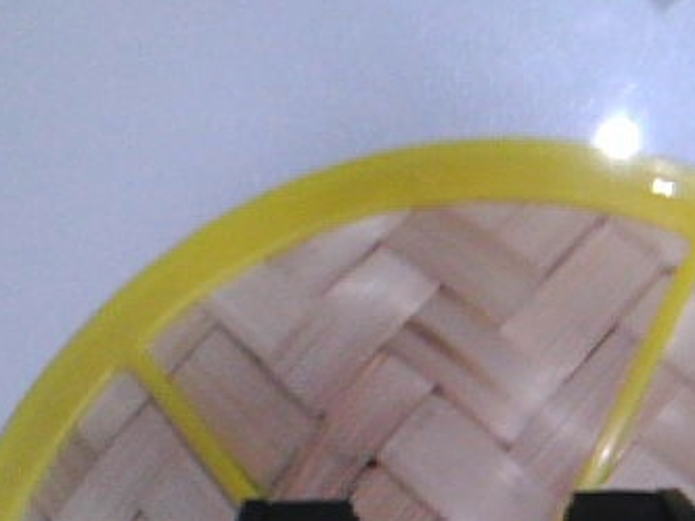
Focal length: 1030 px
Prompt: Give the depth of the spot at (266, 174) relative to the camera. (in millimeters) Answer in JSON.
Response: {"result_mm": 372}

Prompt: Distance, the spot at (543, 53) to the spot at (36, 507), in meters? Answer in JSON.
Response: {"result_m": 0.247}

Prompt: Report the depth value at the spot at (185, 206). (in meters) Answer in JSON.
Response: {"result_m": 0.371}

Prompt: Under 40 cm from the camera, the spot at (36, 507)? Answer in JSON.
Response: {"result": true}

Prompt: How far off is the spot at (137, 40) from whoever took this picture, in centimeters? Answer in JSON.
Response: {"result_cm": 39.6}

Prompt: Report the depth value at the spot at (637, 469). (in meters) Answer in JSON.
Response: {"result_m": 0.168}

